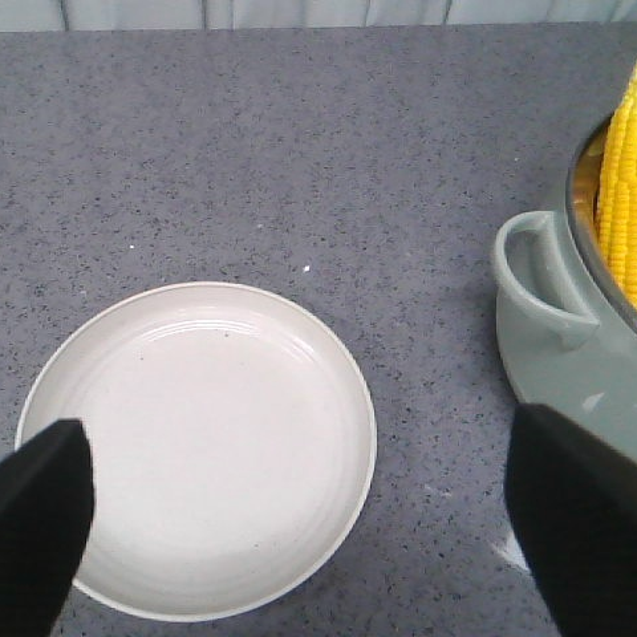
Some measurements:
Which way should I jog the tool to line it up with the bare white plate at pixel (223, 405), left or right?
left
How far do I shift left or right to line up with the pot at pixel (580, 352), in inches? Just the number. Use signs: + is right.
5.5
Along the gripper's forward direction, how far do the fingertips have left to the bare white plate at pixel (223, 405), in inches? Just the number.
9.3
Compute the distance along the gripper's forward axis from the finger tips to the pot at pixel (580, 352). [inches] Just the number.
7.2
